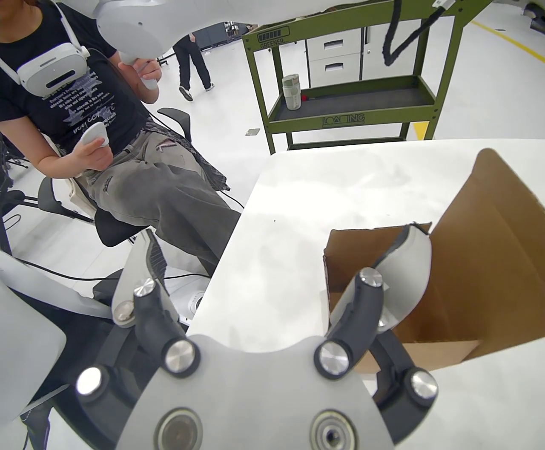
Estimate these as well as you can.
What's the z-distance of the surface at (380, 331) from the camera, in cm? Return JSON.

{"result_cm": 7.6}

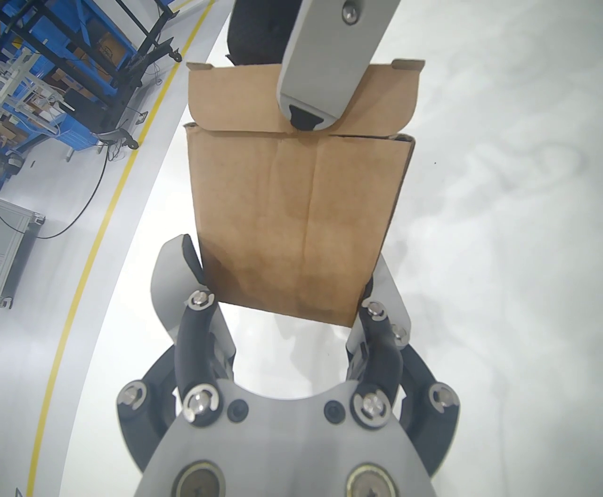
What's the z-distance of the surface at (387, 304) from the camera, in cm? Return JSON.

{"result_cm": 9.5}

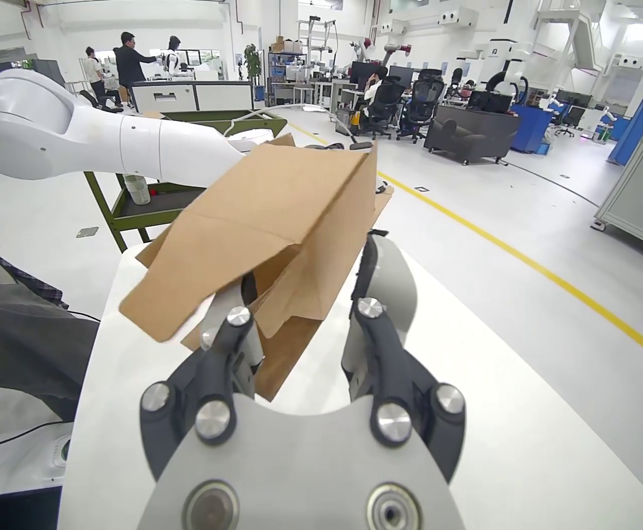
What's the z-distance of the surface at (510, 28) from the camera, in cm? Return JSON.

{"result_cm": 387.8}

